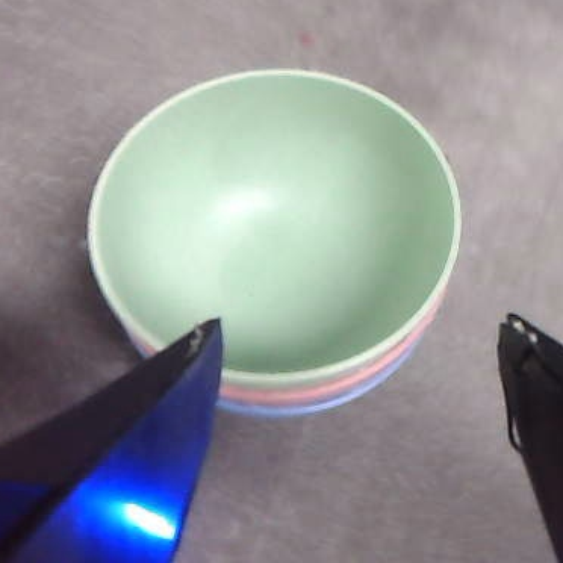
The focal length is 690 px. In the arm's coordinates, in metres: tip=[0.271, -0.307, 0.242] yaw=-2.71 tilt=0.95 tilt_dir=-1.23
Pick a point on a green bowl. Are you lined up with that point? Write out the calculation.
Green bowl: pixel (282, 203)
Where the gripper would land if lowered vertically: (305, 531)
Offset right in the picture ≈ -0.020 m
Offset up in the picture ≈ 0.149 m
Picture right, in the arm's axes = (cos(yaw), sin(yaw)) = (cos(-2.71), sin(-2.71)) = (-0.908, -0.418)
Picture up, in the arm's axes = (-sin(yaw), cos(yaw)) = (0.418, -0.908)
Move = offset right × picture right + offset up × picture up = -0.020 × (-0.908, -0.418) + 0.149 × (0.418, -0.908) = (0.080, -0.127) m
New position = tip + move = (0.271, -0.307) + (0.080, -0.127) = (0.351, -0.434) m
Distance to move = √(0.080² + (-0.127)²) = 0.150 m
Lined up (within 0.02 m)? 0.150 ≥ 0.02, so no
